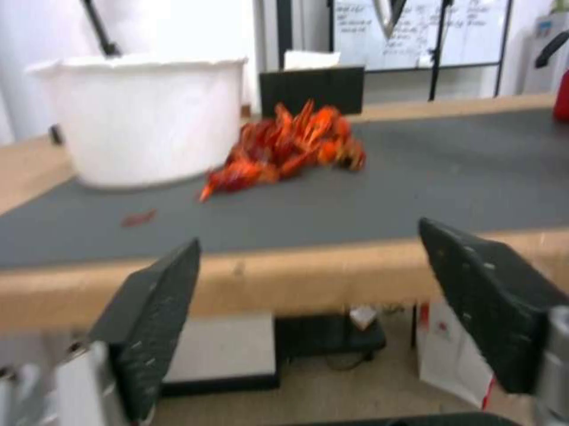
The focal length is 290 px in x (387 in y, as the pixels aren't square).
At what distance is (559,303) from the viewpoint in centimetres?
7.1

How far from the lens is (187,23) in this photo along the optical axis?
26.85 inches

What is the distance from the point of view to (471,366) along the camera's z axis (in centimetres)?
92.4

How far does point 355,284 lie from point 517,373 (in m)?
0.088

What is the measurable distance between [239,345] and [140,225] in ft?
2.814

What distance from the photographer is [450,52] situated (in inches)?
95.53

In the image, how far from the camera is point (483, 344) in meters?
0.088

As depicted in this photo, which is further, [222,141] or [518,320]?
[222,141]

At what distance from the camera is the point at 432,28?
92.80 inches

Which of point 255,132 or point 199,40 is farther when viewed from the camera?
point 199,40

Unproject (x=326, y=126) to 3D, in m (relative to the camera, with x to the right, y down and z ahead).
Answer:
(0.048, -0.075, 0.313)

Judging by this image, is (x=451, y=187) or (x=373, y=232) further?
(x=451, y=187)

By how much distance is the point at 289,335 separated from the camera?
1144 millimetres

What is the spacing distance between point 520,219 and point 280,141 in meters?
0.199

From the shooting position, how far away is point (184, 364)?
101.8 cm

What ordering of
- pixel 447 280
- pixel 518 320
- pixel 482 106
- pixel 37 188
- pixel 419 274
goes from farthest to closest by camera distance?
pixel 482 106 > pixel 37 188 > pixel 419 274 > pixel 447 280 > pixel 518 320

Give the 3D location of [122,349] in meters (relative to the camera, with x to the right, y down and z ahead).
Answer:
(-0.039, 0.025, 0.070)

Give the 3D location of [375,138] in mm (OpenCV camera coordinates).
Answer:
(136, -87, 418)

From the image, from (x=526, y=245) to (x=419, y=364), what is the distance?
1051 millimetres

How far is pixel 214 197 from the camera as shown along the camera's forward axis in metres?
0.252

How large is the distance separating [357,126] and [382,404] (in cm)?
79.7

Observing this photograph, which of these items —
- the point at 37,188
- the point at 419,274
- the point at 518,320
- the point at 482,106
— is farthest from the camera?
the point at 482,106

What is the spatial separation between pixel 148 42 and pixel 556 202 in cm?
81.4
